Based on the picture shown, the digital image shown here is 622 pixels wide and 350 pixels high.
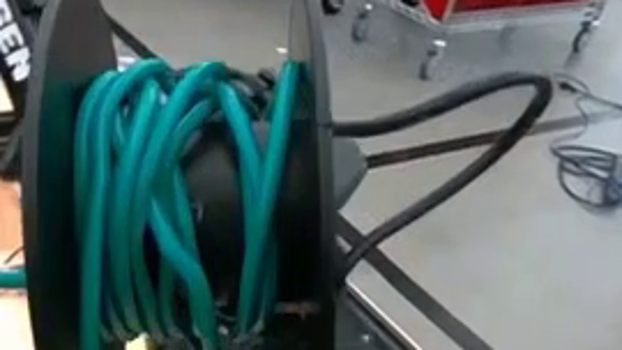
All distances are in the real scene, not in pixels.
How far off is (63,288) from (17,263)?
517 mm

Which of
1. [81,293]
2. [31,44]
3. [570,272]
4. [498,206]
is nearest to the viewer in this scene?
[81,293]

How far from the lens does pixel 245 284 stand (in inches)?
4.46

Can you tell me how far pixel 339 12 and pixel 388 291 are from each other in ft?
6.580

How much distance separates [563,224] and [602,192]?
0.317m

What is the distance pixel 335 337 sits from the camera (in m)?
0.095

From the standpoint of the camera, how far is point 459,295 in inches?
77.45

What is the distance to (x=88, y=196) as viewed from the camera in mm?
111

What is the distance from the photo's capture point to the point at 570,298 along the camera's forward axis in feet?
6.753

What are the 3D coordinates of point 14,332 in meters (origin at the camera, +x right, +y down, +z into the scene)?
(-0.215, 0.115, 0.518)

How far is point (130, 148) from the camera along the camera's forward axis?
0.112 meters

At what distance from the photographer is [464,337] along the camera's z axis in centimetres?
182.6

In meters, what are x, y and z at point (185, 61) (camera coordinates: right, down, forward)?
(-0.488, -0.434, 2.862)

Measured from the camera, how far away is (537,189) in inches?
100.33

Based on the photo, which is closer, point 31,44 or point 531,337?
point 31,44

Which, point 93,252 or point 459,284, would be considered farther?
point 459,284

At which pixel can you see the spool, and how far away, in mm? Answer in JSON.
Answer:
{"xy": [171, 208], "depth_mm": 114}

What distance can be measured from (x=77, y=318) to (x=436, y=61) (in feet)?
10.555
